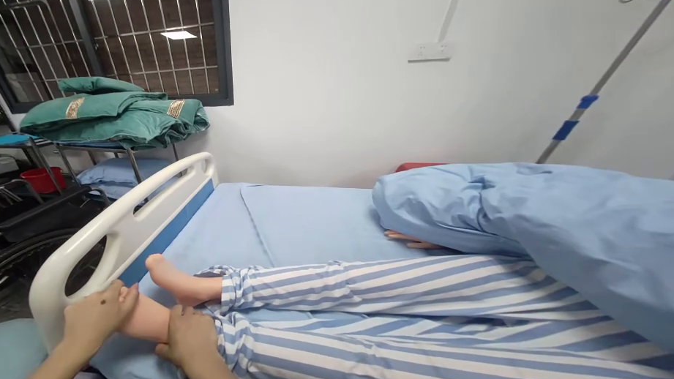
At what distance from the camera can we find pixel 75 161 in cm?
143.7

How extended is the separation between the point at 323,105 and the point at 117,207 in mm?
1153

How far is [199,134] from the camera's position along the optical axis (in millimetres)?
1212

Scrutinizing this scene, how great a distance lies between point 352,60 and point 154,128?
3.495 feet

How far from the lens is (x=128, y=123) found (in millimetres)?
690

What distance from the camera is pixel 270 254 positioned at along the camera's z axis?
2.159 feet

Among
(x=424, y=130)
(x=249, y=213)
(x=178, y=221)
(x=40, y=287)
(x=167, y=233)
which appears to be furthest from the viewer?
(x=424, y=130)

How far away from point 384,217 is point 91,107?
1364mm

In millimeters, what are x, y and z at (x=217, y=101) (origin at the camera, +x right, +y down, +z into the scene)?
(-690, -735, 1234)

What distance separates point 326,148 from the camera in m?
1.312

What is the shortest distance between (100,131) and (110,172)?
1.646 feet

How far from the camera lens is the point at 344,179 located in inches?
55.02

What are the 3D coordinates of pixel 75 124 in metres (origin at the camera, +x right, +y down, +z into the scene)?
(-1.265, -0.434, 0.718)

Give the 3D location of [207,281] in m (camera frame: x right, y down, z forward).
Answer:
(-0.260, 0.266, 0.443)

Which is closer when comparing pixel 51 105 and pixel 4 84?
pixel 51 105

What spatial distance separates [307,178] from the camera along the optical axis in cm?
136.3

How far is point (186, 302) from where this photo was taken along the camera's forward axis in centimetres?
43.1

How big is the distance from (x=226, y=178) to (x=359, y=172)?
783mm

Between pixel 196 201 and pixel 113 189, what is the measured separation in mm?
998

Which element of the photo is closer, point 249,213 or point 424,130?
point 249,213

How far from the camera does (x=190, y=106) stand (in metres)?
0.992

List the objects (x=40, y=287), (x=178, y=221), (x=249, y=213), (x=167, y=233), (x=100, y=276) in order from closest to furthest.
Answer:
(x=40, y=287), (x=100, y=276), (x=167, y=233), (x=178, y=221), (x=249, y=213)

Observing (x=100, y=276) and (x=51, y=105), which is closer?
(x=100, y=276)
